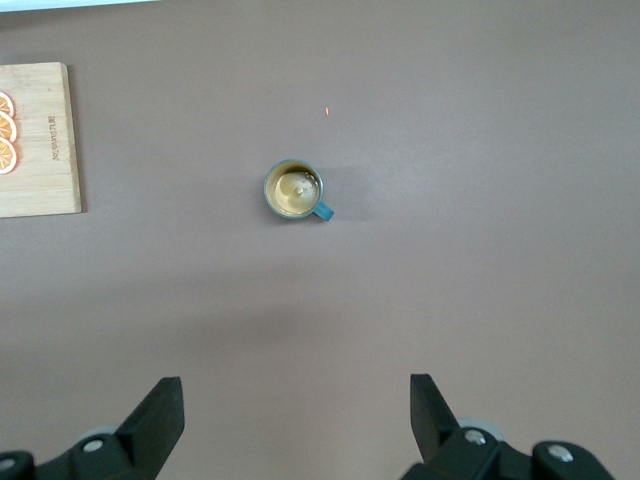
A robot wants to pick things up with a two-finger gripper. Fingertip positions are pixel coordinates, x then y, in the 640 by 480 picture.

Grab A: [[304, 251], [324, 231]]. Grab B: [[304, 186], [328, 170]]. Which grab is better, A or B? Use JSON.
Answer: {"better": "B", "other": "misses"}

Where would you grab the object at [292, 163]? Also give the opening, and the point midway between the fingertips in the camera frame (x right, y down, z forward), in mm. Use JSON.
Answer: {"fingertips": [[284, 223], [293, 203]], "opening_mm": 36, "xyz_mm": [-54, -46, 626]}

